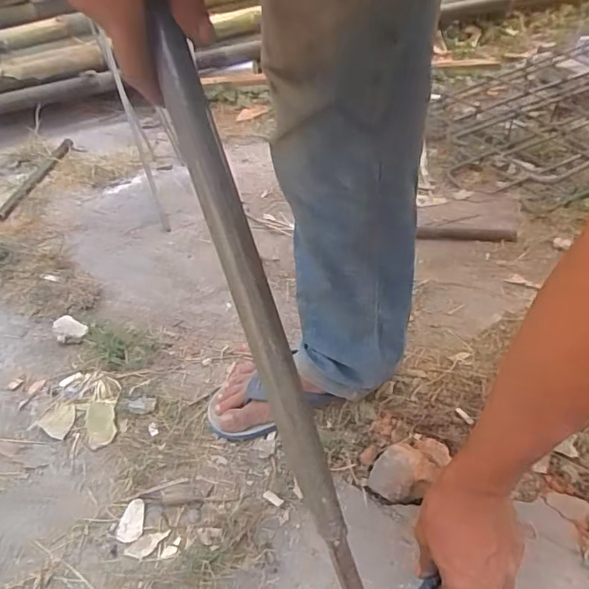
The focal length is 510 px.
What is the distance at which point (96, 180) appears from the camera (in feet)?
3.998

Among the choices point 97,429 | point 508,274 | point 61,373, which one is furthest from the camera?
point 508,274

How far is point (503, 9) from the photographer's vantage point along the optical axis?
2078mm

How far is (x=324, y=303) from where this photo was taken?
2.019 feet

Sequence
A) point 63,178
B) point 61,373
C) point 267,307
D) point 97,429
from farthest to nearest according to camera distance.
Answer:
point 63,178, point 61,373, point 97,429, point 267,307

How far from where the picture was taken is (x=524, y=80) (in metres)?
1.544

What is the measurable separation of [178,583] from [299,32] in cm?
51.9

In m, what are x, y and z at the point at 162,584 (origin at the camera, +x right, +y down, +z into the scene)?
(-0.139, 0.305, 0.500)

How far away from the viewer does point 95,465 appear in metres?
0.616

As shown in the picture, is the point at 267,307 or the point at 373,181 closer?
the point at 267,307

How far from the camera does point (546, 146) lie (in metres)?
1.253

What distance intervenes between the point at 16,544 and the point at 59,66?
4.484 ft

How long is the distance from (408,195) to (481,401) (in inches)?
12.63

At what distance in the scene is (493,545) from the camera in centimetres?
40.4

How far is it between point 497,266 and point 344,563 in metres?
0.698

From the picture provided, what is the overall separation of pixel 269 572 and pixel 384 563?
122 millimetres

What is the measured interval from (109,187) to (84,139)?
0.360 metres

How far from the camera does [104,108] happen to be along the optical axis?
153.6 centimetres

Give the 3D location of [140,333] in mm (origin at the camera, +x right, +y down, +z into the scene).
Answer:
(-248, 64, 801)

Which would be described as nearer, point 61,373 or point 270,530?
point 270,530

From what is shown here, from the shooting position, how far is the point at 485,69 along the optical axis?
1719mm

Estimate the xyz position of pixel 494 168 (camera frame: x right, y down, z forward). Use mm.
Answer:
(433, -267, 1173)

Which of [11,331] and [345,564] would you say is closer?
[345,564]
